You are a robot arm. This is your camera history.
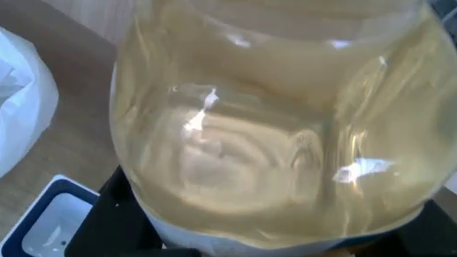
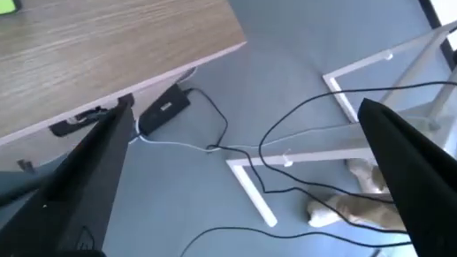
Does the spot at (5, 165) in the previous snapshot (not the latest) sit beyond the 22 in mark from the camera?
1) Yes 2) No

2

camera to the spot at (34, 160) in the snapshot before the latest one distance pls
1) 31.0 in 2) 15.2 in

2

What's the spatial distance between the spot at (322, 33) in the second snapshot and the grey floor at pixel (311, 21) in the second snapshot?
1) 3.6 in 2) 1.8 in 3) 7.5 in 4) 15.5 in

1

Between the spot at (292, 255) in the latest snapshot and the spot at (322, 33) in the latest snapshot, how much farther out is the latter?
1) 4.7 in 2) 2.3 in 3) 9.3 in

3

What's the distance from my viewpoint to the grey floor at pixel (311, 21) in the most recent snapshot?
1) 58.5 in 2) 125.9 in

1

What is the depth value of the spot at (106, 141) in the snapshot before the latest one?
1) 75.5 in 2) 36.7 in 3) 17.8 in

3

